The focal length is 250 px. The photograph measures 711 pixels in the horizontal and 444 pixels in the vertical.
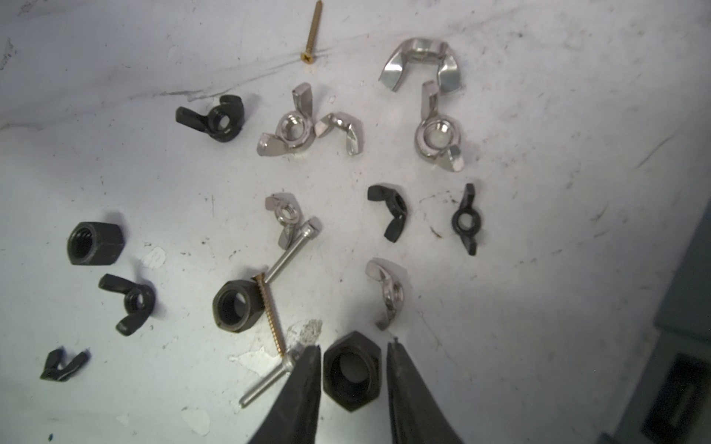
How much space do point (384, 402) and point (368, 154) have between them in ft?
0.349

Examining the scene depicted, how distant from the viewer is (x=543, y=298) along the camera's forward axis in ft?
0.335

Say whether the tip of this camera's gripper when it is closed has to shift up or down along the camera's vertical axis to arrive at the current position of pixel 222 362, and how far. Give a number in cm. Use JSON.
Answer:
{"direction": "down", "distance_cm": 2.0}

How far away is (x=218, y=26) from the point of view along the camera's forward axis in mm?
164

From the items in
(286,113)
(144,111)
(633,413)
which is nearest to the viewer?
(633,413)

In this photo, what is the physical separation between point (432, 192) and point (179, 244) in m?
0.142

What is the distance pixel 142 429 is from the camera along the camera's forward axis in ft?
0.428

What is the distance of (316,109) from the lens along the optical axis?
0.454 feet

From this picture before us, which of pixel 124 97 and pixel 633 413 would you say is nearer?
pixel 633 413

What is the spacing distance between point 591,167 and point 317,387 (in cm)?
13.7

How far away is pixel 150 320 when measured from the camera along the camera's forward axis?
0.140 m

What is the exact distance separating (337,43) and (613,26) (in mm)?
130

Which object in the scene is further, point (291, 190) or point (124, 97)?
point (124, 97)

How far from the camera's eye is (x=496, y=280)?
0.350 ft

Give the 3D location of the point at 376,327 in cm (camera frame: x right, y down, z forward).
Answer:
(1.2, 4.8, 11.4)

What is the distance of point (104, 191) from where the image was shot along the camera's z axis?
163 mm

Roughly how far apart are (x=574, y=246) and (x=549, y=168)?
1.27 inches

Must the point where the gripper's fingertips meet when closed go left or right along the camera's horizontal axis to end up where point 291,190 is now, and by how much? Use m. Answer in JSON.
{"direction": "left", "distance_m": 0.031}

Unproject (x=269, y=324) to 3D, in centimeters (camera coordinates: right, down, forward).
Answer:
(-4.0, 5.2, 12.5)

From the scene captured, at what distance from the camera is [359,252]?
0.121 metres

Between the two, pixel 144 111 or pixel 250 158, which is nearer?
pixel 250 158

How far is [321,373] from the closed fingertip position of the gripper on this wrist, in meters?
0.018

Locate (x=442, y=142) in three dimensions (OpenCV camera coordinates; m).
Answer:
(0.044, -0.032, 0.121)

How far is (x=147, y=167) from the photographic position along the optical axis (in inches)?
6.22

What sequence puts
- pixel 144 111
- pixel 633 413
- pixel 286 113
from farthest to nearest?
pixel 144 111 > pixel 286 113 > pixel 633 413

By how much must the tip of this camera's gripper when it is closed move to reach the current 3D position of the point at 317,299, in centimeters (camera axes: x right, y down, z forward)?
(-1.5, -1.1, 2.7)

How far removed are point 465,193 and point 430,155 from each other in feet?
0.075
